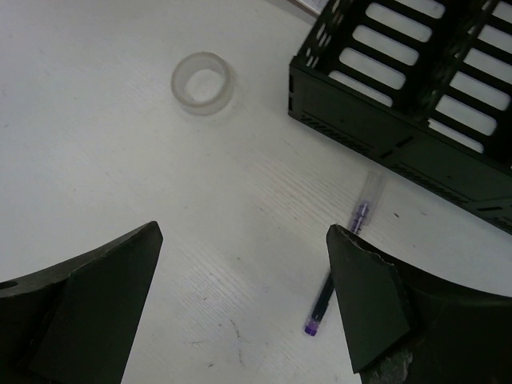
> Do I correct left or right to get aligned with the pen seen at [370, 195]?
To grasp the pen seen at [370, 195], the jaws have to slide right.
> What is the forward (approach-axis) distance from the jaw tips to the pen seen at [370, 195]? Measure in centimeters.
Ignoring sideways offset, the pen seen at [370, 195] is ahead of the fingertips along the approach axis by 8.3 cm.
